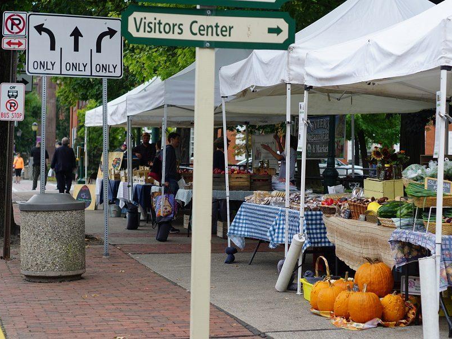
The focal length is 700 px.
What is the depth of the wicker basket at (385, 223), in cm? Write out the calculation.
Opposite edges: (377, 217), (396, 227)
Real span ≈ 21.6 cm
Span in the image = √((396 - 377)² + (227 - 217)²) = 21 px
Depth = focal length × real span / span in the image = 700 × 21.6 / 21 = 720.0 cm
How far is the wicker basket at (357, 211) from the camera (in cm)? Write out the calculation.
Opposite edges: (348, 208), (367, 208)
Real span ≈ 20.8 cm
Span in the image = 367 - 348 = 19 px
Depth = focal length × real span / span in the image = 700 × 20.8 / 19 = 766.3 cm
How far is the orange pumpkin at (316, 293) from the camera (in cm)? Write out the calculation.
Opposite edges: (325, 277), (311, 308)
Real span ≈ 34.9 cm
Span in the image = √((325 - 311)² + (308 - 277)²) = 34 px
Depth = focal length × real span / span in the image = 700 × 34.9 / 34 = 718.5 cm
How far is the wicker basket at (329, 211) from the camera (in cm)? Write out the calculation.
Opposite edges: (320, 208), (336, 208)
Real span ≈ 20.1 cm
Span in the image = 336 - 320 = 16 px
Depth = focal length × real span / span in the image = 700 × 20.1 / 16 = 879.4 cm
